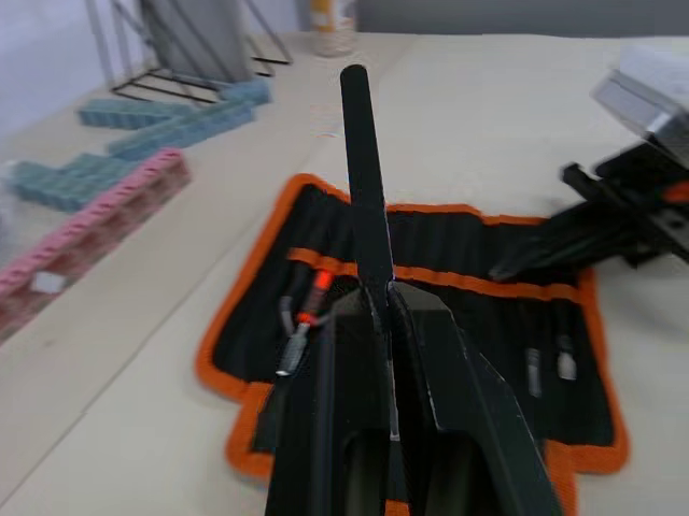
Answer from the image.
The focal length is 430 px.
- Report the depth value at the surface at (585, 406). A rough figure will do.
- 19 centimetres or so.
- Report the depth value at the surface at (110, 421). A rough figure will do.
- 23 centimetres or so.
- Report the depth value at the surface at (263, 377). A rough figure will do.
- 22 centimetres or so.
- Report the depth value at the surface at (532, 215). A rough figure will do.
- 30 centimetres or so.
